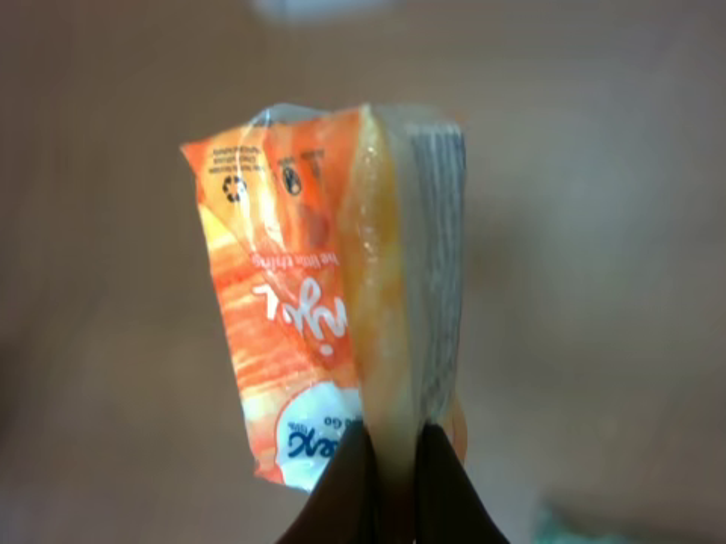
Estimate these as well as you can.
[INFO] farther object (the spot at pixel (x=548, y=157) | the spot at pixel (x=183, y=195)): the spot at pixel (x=183, y=195)
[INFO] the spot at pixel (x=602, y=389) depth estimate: 0.265 meters
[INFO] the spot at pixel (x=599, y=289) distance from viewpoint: 0.263 meters
